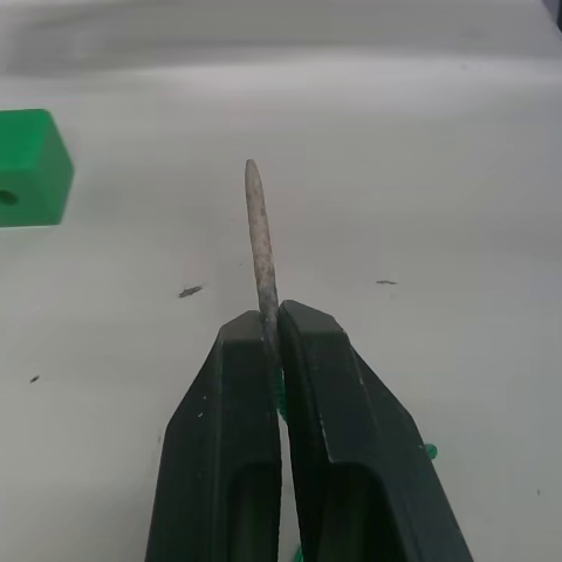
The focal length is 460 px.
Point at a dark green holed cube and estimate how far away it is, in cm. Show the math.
Pixel: (12, 164)
Edge pixels: (10, 110), (10, 226)
Size in the image = 226 - 110 = 116 px
Physical size ≈ 3.9 cm
Distance from the camera = focal length · physical size / size in the image = 460 · 3.9 / 116 = 15.5 cm
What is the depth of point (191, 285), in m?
0.147
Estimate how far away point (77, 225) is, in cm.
16.4
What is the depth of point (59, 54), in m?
0.226
